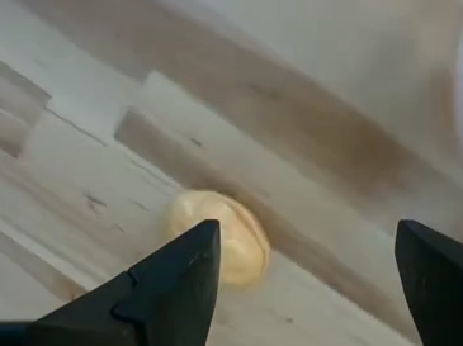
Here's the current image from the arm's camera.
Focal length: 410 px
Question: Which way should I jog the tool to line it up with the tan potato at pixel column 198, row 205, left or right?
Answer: Left, I think.

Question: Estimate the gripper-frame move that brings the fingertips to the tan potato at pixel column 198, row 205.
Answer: The gripper should go 5.6 cm left, 4.2 cm down and 11.3 cm forward.

